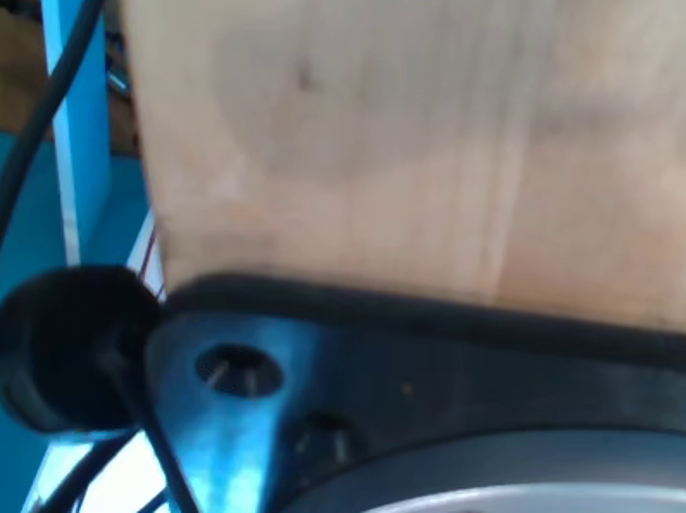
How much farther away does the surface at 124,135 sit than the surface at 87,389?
Roughly 1.164m
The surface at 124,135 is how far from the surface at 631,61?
Roughly 1.248m
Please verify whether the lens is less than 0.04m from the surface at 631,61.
No
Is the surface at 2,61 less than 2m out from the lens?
Yes
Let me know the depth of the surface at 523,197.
Roughly 0.113m
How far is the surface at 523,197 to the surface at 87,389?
Roughly 0.065m
